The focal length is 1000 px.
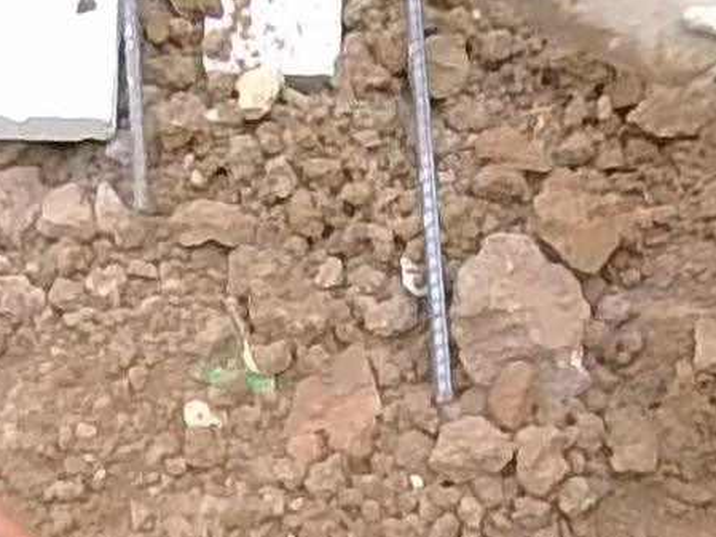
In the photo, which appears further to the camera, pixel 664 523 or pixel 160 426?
pixel 160 426

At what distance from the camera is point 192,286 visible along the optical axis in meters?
0.689

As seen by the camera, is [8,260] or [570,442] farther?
[8,260]

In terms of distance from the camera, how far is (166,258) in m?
0.695

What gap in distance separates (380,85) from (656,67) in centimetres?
21.3

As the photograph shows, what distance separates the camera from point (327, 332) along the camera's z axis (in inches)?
25.88

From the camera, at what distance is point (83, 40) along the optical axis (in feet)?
2.272

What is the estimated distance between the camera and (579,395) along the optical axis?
1.978 ft

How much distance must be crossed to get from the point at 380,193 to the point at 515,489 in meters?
0.221

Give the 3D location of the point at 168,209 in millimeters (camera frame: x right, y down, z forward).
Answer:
(-134, -41, 710)

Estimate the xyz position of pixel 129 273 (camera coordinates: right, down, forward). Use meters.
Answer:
(-0.157, 0.004, 0.689)

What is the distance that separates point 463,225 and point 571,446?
0.547 feet

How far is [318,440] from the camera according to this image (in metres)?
0.626

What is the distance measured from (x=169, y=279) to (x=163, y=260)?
1.5 cm

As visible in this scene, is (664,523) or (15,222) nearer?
(664,523)

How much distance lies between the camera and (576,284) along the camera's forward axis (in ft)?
2.086

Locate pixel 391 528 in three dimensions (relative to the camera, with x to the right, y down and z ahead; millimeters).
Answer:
(20, 154, 588)

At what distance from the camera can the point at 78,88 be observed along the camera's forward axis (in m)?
0.686

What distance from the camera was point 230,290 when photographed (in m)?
0.672

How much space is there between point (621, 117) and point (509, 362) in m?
0.218

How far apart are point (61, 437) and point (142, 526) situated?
84mm
